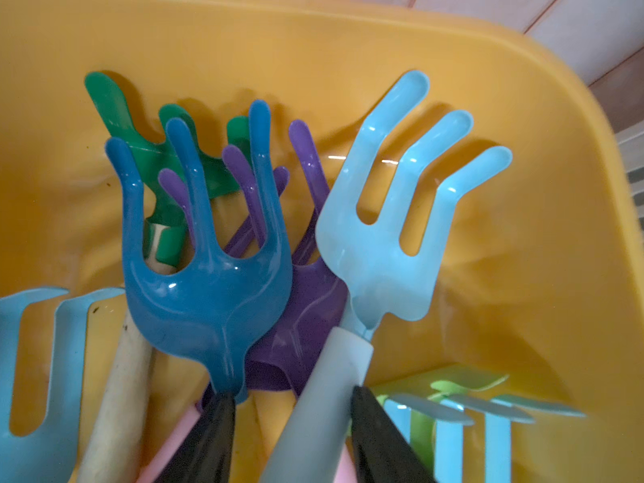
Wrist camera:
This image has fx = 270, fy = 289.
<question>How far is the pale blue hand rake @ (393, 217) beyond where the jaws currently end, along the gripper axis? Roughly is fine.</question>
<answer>The pale blue hand rake @ (393, 217) is 53mm ahead.</answer>
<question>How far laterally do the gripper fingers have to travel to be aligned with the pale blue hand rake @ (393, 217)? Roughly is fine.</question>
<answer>46mm to the right.</answer>
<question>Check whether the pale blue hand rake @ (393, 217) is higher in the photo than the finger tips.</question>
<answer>Yes.</answer>
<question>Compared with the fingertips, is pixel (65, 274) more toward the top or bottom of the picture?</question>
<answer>Pixel (65, 274) is closer to the top edge than the fingertips.</answer>
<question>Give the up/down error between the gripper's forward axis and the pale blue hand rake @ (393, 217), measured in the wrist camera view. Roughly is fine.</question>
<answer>Shift 43mm up to line up.</answer>
